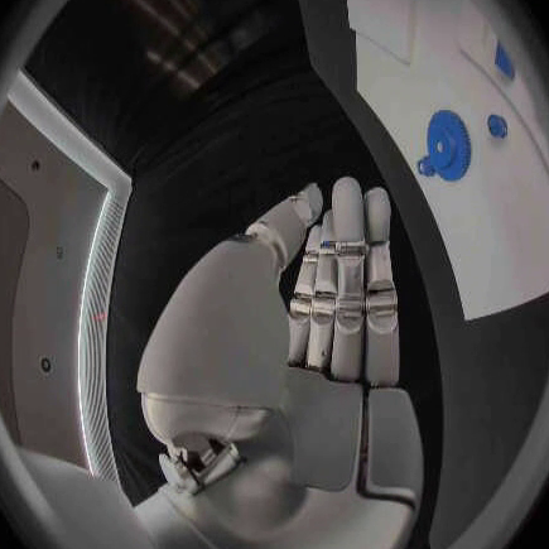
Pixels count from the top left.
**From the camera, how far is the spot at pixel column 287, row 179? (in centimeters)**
about 72.3 cm

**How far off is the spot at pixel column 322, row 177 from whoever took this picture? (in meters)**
about 0.669 m

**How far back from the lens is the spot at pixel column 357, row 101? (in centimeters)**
about 27.6 cm

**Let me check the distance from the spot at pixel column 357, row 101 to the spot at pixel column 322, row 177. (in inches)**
about 15.5 in

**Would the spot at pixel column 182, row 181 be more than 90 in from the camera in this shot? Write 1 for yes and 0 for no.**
0

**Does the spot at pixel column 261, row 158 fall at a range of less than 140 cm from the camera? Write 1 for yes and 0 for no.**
1

